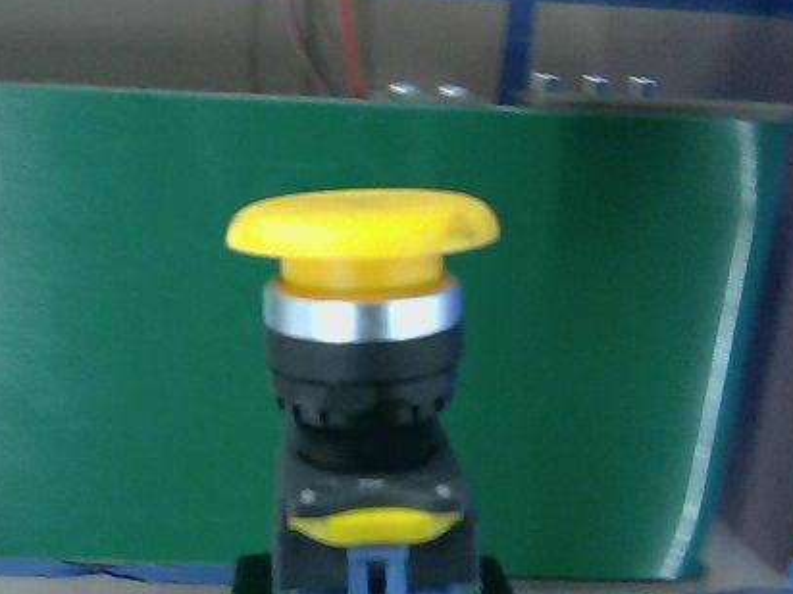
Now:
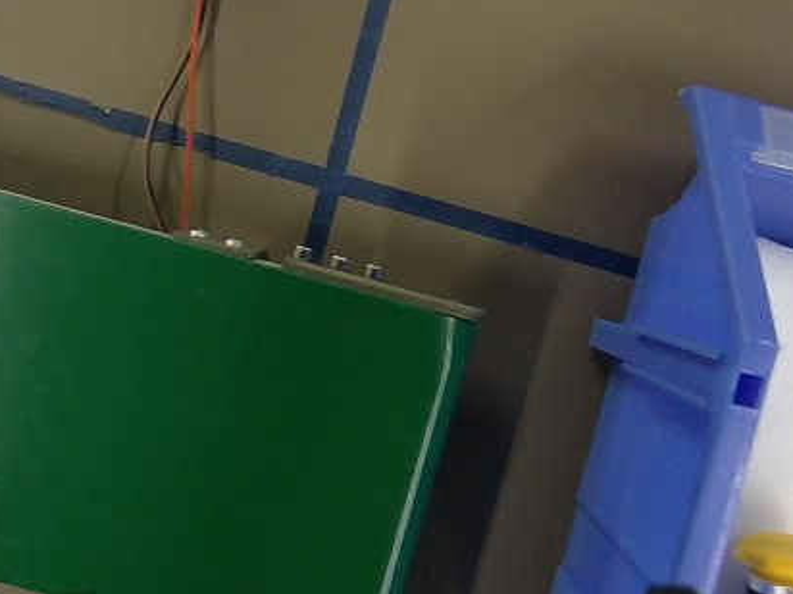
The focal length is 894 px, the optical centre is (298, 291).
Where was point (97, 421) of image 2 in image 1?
hidden
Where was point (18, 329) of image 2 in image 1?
[205, 261]
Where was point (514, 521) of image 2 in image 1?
out of view
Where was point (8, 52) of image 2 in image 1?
out of view
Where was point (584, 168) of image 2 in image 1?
out of view
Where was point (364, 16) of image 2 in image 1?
out of view
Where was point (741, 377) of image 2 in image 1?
out of view
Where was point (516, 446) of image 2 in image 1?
out of view
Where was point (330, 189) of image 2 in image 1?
out of view
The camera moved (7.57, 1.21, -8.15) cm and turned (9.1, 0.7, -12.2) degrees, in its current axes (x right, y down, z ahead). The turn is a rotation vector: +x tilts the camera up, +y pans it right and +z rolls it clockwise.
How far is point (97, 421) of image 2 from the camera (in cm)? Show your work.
In image 1: hidden, so can't triangulate
Depth by eye ≈ 34.8 cm
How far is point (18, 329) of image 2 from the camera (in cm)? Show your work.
In image 1: (205, 261)
Lens distortion: small
Without the rotation = (205, 261) rotated by (-9.1, -0.7, 12.2) degrees = (187, 382)
Parallax in x = 187 − 18 = 169 px
Pixels from centre = 187 − 298 = -111 px
Depth = (focal length × move right − pixels from centre × move ahead) ÷ parallax = (894 × 7.57 − (-111) × (-8.15)) ÷ 169 = (6767.58 − 904.65) ÷ 169 = 5862.93 ÷ 169 = 34.7 cm
